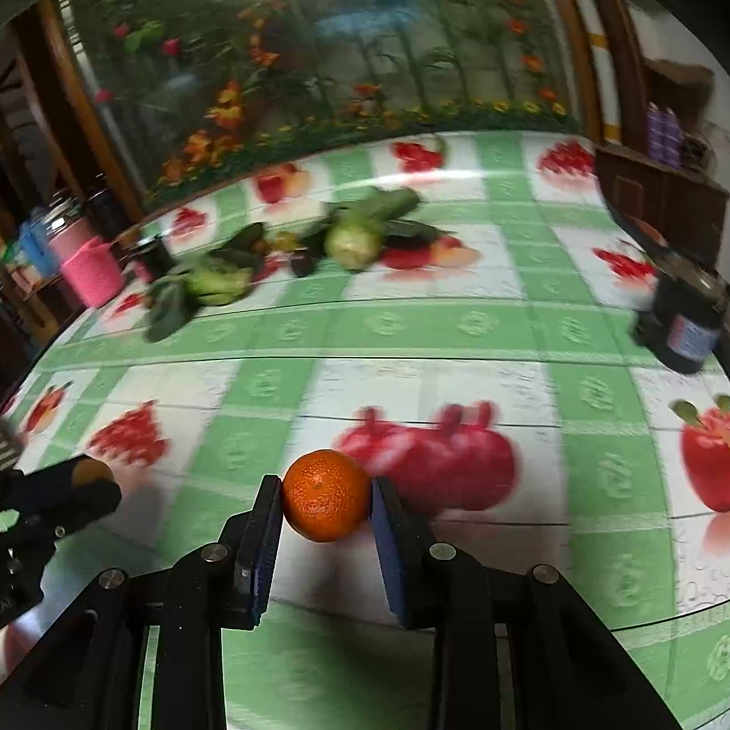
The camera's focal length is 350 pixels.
What width must the gripper clear to close on the orange located at (x=324, y=487)?
Answer: 1 in
